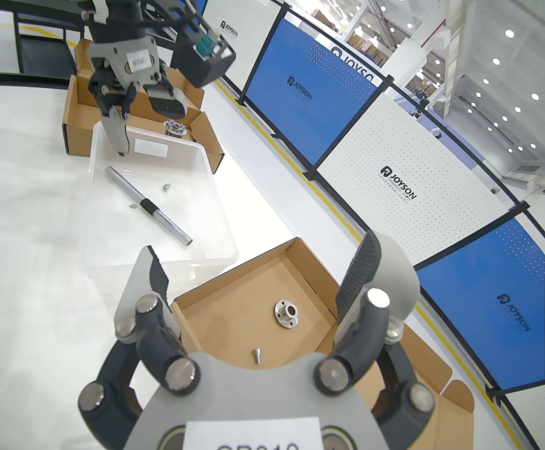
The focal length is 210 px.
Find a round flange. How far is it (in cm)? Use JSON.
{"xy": [287, 313], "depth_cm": 37.2}
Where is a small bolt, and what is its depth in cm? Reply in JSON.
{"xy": [257, 354], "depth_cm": 31.3}
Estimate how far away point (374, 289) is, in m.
0.075
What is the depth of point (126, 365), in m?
0.071
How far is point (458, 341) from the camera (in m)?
1.455
